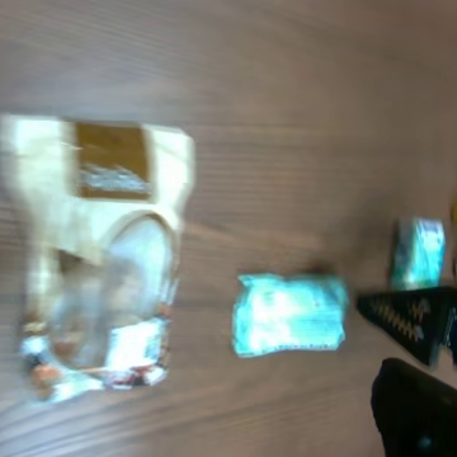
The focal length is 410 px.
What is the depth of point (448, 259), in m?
0.53
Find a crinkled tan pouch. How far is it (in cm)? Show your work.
Pixel: (100, 177)
Endpoints: (97, 123), (97, 389)
Apparent span = 389 − 123 = 266 px
Actual span ≈ 21.9 cm
Depth = focal length × actual span / apparent span = 410 × 21.9 / 266 = 33.8 cm
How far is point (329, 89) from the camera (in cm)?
42.8
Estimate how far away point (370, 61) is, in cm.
44.4
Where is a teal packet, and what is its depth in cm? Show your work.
Pixel: (290, 309)
Endpoints: (290, 278), (290, 349)
Apparent span = 349 − 278 = 71 px
Actual span ≈ 7.2 cm
Depth = focal length × actual span / apparent span = 410 × 7.2 / 71 = 41.6 cm
